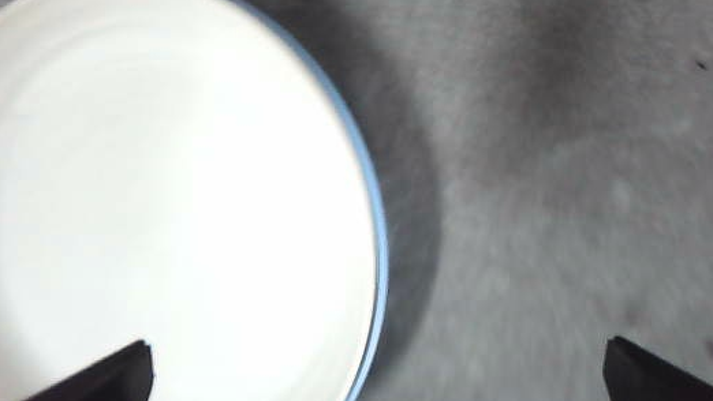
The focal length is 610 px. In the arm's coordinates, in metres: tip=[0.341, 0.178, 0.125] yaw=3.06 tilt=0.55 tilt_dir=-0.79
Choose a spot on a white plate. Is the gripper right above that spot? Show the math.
White plate: at (153, 175)
Where the gripper would land: (497, 293)
Gap right in the image ~ -0.134 m
Gap up in the image ~ 0.039 m
Image right, in the arm's axes = (cos(yaw), sin(yaw)) = (cos(3.06), sin(3.06)) = (-0.997, 0.082)
Image up, in the arm's axes = (-sin(yaw), cos(yaw)) = (-0.082, -0.997)
Move = gap right * image right + gap up * image up = -0.134 * (-0.997, 0.082) + 0.039 * (-0.082, -0.997) = (0.130, -0.050) m
New position = tip + move = (0.341, 0.178) + (0.130, -0.050) = (0.471, 0.128) m
Length of the move = sqrt(0.130**2 + (-0.050)**2) = 0.139 m
Lined up (within 0.02 m)? 0.139 >= 0.02, so no
